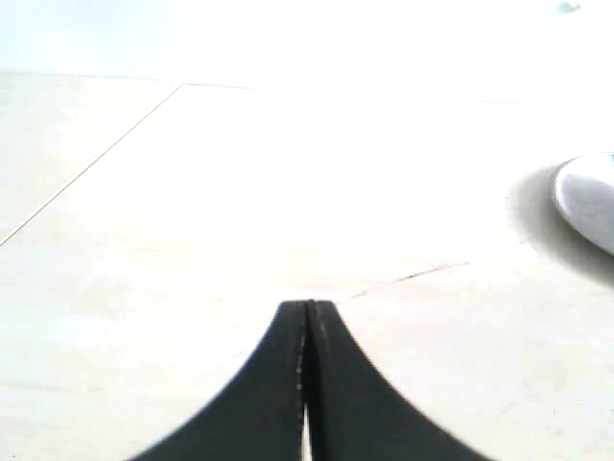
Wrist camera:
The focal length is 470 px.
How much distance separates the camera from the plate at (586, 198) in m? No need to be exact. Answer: It's roughly 0.45 m from the lens.
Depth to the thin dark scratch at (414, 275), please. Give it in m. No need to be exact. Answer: Roughly 0.38 m.
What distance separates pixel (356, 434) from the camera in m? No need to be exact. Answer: The depth is 0.06 m.
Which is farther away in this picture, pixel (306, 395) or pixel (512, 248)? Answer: That would be pixel (512, 248).
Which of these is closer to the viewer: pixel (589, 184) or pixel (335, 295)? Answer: The closer one is pixel (335, 295).
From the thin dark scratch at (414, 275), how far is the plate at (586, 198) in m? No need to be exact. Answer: Straight line: 0.20 m.
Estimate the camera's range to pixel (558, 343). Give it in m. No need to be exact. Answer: I'd estimate 0.32 m.
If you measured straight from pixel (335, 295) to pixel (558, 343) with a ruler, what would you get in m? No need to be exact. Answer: Looks like 0.16 m.
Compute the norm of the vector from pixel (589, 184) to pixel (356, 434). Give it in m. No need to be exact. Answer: About 0.48 m.
